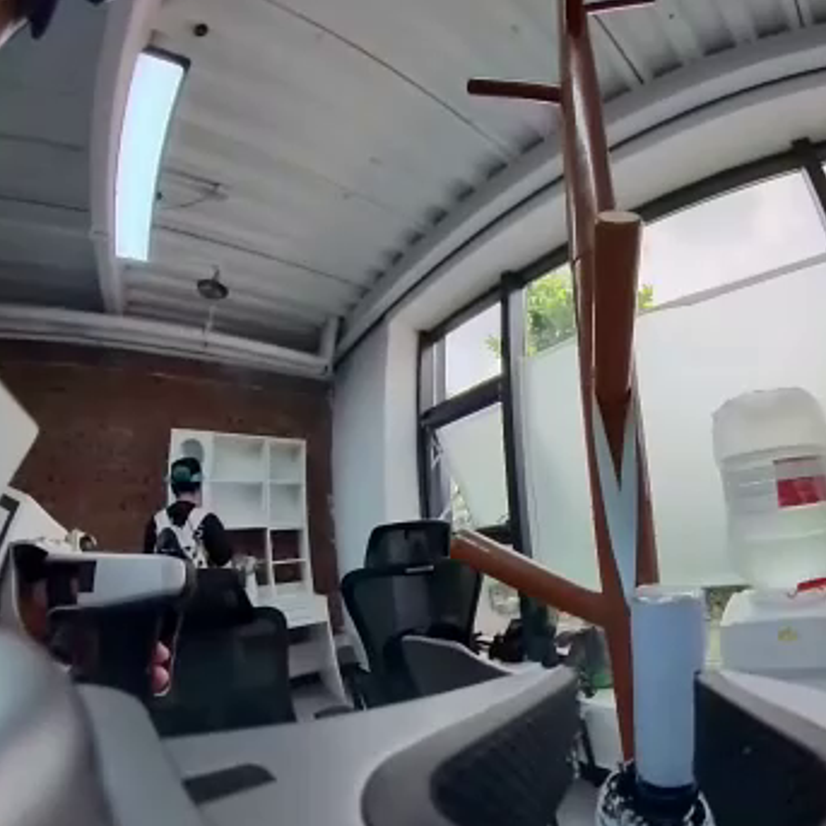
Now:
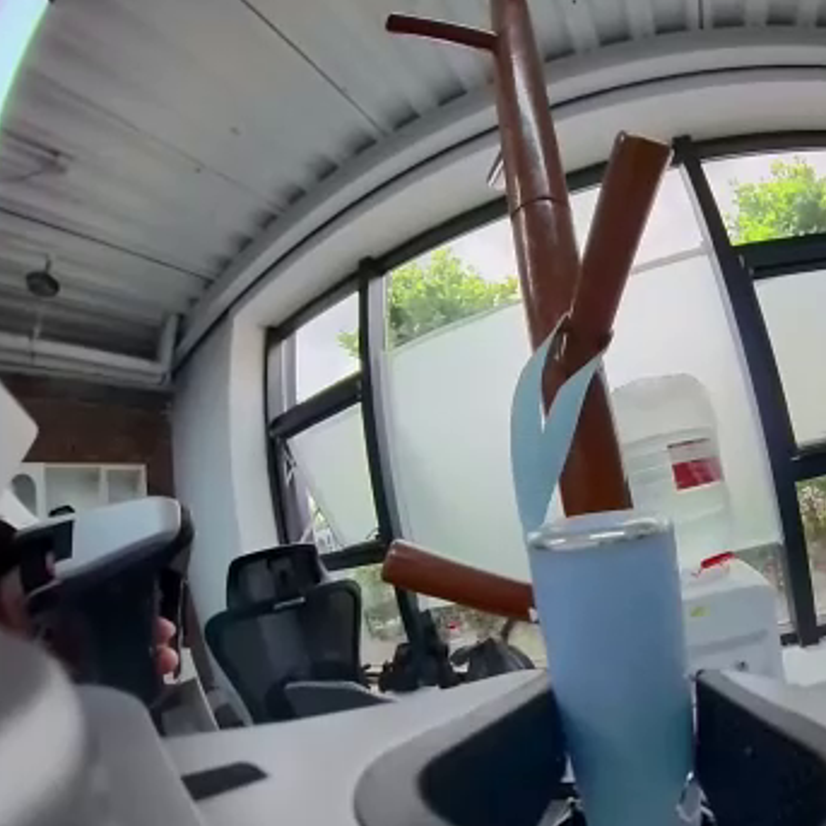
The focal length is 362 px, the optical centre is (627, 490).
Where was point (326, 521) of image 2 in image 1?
[465, 503]
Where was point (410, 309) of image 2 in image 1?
[552, 316]
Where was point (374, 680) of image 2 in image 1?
[484, 647]
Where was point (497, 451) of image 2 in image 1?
hidden
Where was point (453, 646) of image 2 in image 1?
[560, 629]
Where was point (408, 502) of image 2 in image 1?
[536, 493]
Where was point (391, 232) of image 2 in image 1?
[528, 248]
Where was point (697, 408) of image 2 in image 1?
[809, 423]
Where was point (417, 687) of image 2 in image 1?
[519, 662]
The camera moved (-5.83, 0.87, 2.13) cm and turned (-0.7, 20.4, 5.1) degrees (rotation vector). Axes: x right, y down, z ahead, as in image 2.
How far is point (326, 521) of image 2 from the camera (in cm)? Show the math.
Match in image 1: (465, 503)
Lens distortion: too large to triangulate
Estimated depth ~ 171.9 cm
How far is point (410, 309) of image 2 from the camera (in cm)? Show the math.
Match in image 1: (552, 316)
Lens distortion: too large to triangulate
Estimated depth ~ 155.7 cm
